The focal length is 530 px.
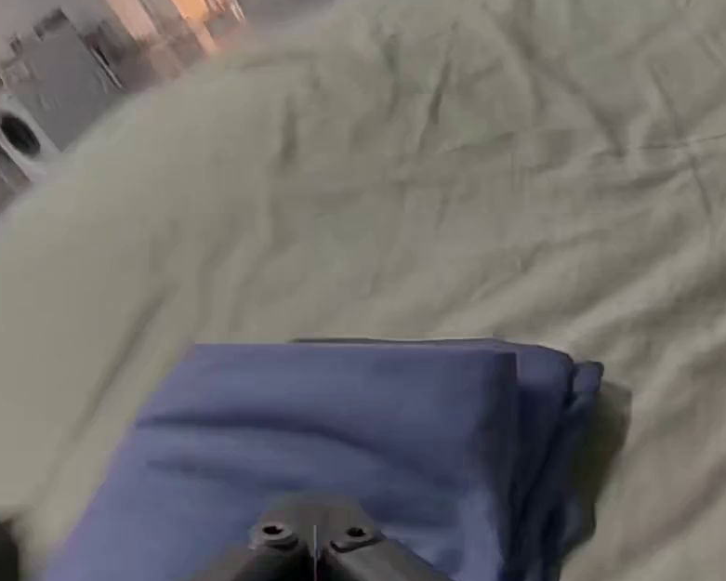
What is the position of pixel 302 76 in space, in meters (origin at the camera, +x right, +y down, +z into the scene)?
(-0.081, -0.297, 0.690)

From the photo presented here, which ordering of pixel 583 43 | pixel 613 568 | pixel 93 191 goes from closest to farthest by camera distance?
pixel 613 568, pixel 583 43, pixel 93 191

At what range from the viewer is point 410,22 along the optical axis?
2.176 ft

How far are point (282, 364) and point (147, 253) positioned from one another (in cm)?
35.4

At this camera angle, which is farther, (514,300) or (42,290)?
(42,290)

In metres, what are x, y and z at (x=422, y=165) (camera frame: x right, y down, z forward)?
(0.047, -0.097, 0.400)

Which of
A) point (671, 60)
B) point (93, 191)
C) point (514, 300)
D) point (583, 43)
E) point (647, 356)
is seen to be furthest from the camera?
point (93, 191)

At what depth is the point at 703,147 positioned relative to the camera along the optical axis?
0.927 ft

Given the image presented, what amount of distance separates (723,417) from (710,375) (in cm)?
2.1

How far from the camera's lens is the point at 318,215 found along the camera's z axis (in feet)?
1.36

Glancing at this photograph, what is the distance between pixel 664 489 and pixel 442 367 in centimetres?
10.2

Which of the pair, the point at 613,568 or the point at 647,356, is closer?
the point at 613,568

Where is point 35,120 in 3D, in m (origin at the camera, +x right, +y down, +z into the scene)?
(-1.684, -0.881, 2.286)

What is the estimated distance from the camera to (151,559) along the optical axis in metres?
0.18

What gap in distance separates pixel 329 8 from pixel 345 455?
3.192ft

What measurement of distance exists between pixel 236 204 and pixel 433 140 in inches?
7.82

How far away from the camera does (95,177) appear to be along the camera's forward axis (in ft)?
2.87

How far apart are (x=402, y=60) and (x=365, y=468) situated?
0.51 metres

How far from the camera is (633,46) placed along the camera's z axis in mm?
391

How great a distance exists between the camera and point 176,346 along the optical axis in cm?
37.4

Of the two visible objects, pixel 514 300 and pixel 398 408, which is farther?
pixel 514 300

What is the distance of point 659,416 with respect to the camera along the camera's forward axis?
19.7 cm

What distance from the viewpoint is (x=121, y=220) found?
0.63 m
